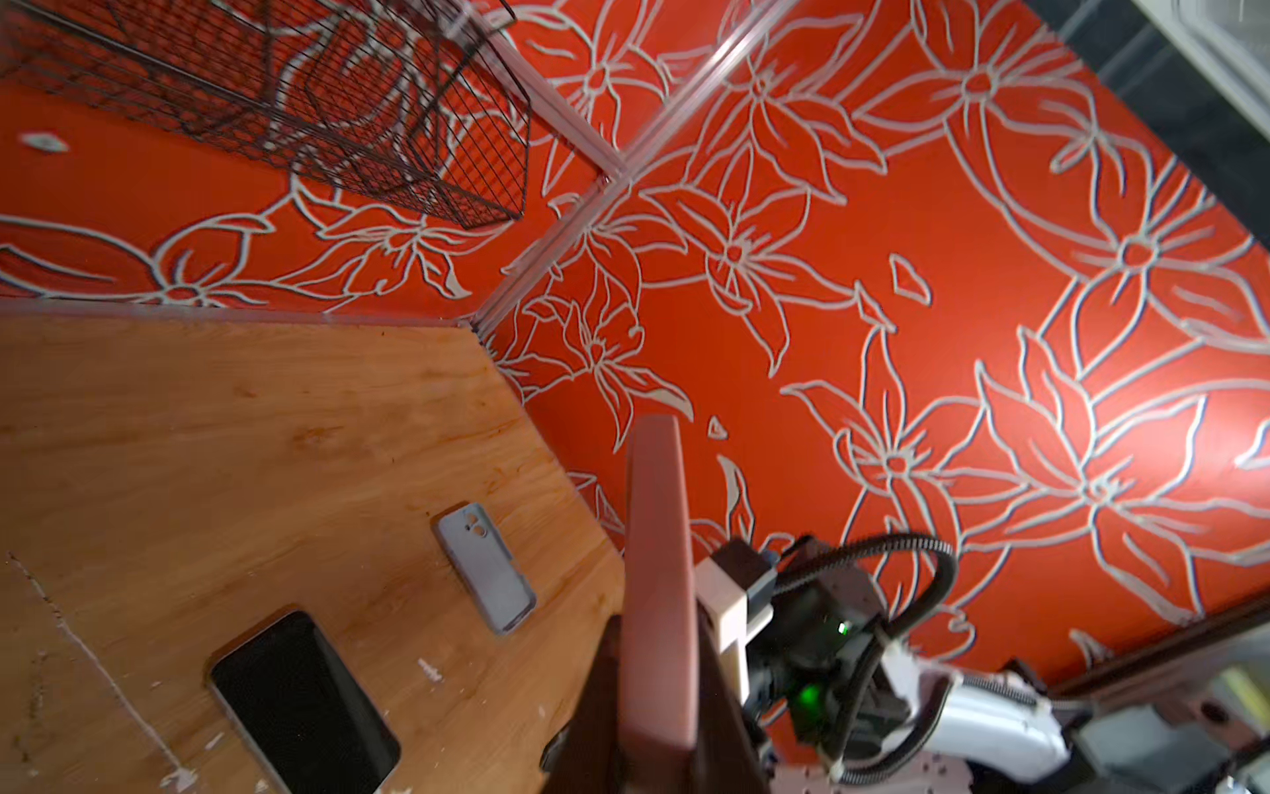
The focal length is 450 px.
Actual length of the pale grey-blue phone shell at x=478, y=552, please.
Approximately 6.1 inches.

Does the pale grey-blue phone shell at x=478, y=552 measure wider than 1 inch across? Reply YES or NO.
YES

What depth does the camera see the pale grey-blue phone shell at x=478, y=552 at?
Somewhere near 21.8 inches.

